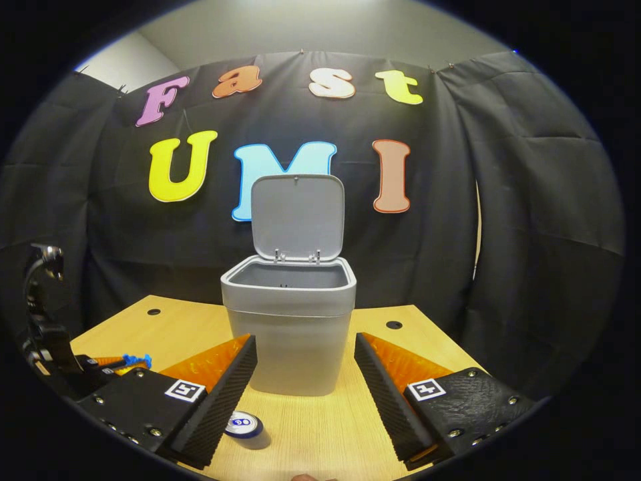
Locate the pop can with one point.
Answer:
(245, 428)

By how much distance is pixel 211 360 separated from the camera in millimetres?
92

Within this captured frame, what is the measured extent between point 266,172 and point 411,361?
66.6 centimetres

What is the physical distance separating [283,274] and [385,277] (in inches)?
18.01

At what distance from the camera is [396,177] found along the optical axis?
691 mm

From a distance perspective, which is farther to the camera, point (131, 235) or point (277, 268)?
point (131, 235)

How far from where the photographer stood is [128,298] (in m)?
0.594

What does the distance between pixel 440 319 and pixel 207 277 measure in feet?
3.160

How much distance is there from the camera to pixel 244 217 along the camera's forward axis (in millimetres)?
647

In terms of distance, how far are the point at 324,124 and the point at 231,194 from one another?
42.1cm

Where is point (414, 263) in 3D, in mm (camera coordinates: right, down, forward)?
(368, 99, 770)

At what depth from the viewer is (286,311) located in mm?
263

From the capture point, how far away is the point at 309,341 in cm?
27.5

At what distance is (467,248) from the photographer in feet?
2.224

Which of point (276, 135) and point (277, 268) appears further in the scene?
point (276, 135)

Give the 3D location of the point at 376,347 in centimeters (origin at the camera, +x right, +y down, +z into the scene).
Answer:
(3.7, 7.6, 11.6)

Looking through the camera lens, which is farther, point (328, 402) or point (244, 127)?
point (244, 127)

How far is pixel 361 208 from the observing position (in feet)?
2.285
